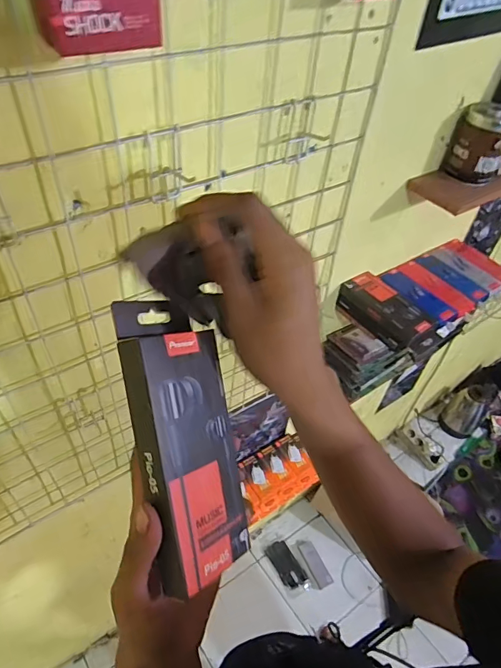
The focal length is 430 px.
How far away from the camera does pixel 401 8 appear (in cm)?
52.8

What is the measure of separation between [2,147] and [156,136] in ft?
0.45

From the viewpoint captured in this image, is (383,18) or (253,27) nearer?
(253,27)

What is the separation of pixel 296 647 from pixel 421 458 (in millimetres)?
1413

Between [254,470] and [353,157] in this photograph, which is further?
[254,470]

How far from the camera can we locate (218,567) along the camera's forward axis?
0.27 m

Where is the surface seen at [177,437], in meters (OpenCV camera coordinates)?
(-0.045, 0.064, 0.255)

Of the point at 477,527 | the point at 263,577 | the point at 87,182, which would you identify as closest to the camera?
the point at 87,182

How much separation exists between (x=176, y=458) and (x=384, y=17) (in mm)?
518

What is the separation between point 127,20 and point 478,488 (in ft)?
6.26

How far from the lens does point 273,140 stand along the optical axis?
0.51 metres

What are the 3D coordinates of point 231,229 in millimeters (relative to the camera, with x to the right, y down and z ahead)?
(-12, -61, 268)

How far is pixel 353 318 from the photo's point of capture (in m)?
0.81

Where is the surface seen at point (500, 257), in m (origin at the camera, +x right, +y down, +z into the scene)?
(0.705, -0.208, 1.298)

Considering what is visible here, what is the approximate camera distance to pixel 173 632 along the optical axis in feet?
0.90

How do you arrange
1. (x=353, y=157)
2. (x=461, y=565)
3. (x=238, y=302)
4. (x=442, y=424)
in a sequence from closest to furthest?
(x=238, y=302) → (x=461, y=565) → (x=353, y=157) → (x=442, y=424)

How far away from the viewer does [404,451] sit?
1759 mm

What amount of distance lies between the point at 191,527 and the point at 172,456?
0.05 m

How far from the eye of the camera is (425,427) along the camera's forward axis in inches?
72.95

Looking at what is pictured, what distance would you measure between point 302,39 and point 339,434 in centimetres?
38.9

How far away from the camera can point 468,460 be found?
178.4 cm

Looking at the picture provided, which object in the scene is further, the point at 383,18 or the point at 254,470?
the point at 254,470

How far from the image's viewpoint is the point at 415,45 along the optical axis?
0.57 meters
